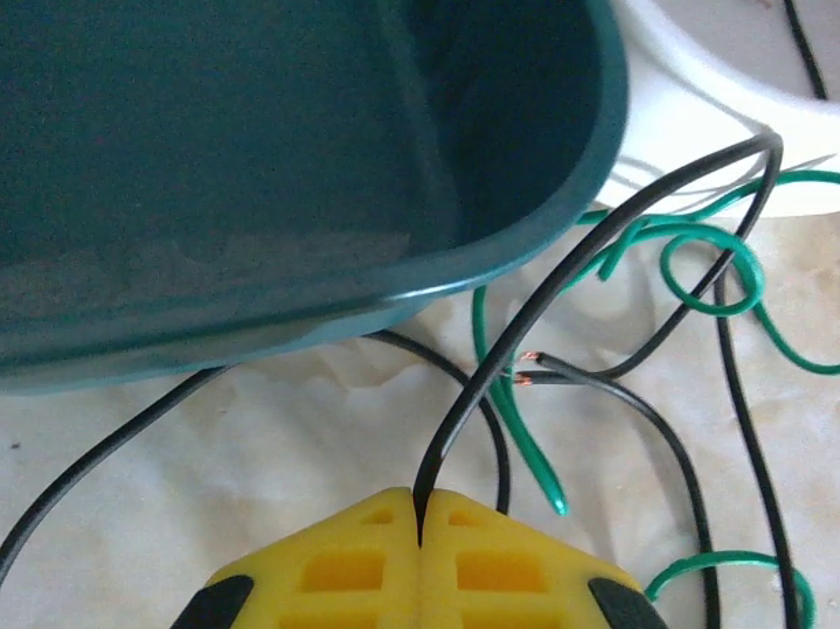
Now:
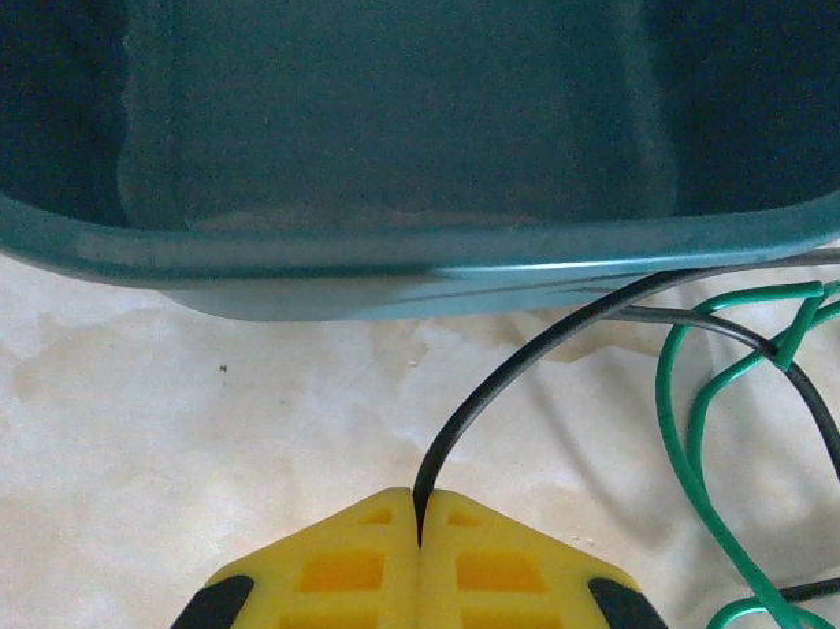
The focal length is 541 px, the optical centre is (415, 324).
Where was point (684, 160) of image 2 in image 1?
[464, 183]
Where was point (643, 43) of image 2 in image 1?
[420, 74]
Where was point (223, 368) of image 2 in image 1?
[15, 446]
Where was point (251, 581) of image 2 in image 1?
on the gripper
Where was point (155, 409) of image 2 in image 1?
out of view
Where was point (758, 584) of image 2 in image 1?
hidden
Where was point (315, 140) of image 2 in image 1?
[95, 194]
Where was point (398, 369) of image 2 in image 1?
[208, 418]
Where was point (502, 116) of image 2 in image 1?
[292, 154]
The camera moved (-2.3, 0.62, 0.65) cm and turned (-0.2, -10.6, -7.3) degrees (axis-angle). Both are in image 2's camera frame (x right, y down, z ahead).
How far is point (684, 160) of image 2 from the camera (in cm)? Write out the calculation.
Same point in image 1: (464, 183)
Lens distortion: small
With the camera's turn undone = (464, 183) rotated by (0.2, 10.6, 7.3) degrees = (586, 190)
Disparity in x = 586 - 684 = -98 px
Pixels from centre = 586 - 415 = 171 px
Depth = (focal length * move right - pixels from centre * move ahead) / disparity = (541 * (-2.3) - 171 * 0.65) / (-98) = (-1244.3 - 111.15) / (-98) = -1355.45 / (-98) = 13.8 cm
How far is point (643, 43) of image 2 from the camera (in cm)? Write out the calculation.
Same point in image 1: (420, 74)
Lens distortion: small
With the camera's turn undone = (420, 74) rotated by (0.2, 10.6, 7.3) degrees = (554, 75)
Disparity in x = 554 - 643 = -89 px
Pixels from centre = 554 - 415 = 139 px
Depth = (focal length * move right - pixels from centre * move ahead) / disparity = (541 * (-2.3) - 139 * 0.65) / (-89) = (-1244.3 - 90.35) / (-89) = -1334.65 / (-89) = 15.0 cm
